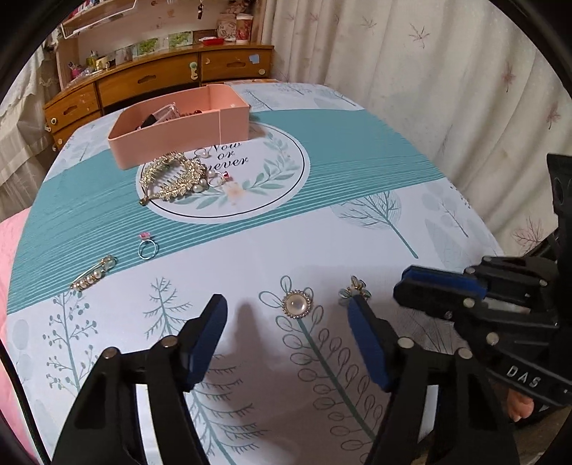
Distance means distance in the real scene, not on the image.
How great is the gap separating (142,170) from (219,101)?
0.182 meters

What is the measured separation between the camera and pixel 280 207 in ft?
0.646

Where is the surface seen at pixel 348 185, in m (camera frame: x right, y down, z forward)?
(0.070, -0.063, 0.229)

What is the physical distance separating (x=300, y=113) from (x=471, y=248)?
13.27 inches

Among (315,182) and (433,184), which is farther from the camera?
(433,184)

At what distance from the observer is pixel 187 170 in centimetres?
19.9

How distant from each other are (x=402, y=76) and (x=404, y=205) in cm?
37.2

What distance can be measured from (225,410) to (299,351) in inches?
2.45

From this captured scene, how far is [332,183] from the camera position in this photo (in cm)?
22.7

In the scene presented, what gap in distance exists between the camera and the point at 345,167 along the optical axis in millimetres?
249

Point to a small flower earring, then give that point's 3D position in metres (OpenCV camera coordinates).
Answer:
[355,288], at (0.054, 0.035, 0.160)

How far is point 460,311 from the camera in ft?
0.273

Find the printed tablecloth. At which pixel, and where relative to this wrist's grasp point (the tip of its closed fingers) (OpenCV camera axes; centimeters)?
(250, 258), offset (-2.5, -2.4, 3.3)

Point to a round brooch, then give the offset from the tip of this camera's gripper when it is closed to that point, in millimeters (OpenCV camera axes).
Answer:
(297, 304), offset (9, 8, 17)

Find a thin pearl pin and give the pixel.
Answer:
[94,273]

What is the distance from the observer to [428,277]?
114 mm

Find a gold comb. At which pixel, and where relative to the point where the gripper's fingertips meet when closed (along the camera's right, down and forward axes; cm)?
(172, 178), offset (-11.9, -10.3, 7.3)

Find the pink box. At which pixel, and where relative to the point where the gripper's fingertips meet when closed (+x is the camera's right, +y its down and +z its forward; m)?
[179,123], offset (-0.118, -0.168, 0.070)

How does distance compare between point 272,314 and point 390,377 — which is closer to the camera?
point 390,377

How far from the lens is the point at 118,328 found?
0.116 m

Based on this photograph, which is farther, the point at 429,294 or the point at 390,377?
the point at 429,294

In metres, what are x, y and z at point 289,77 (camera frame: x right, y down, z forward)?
(0.020, -0.752, 0.796)

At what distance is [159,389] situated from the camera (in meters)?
0.048
